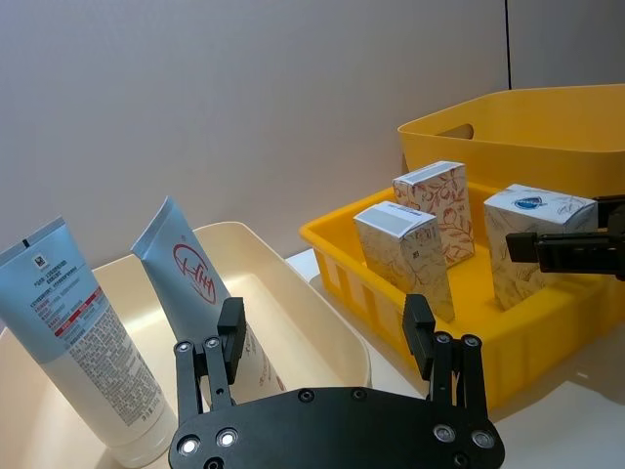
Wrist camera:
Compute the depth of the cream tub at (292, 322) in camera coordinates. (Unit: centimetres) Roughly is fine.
37 centimetres

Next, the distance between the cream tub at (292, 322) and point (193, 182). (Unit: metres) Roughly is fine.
0.20 metres

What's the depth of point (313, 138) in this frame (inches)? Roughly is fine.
19 inches

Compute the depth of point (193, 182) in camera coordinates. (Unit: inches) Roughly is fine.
18 inches

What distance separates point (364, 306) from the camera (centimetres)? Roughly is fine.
33 centimetres

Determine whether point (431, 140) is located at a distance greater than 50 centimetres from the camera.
No

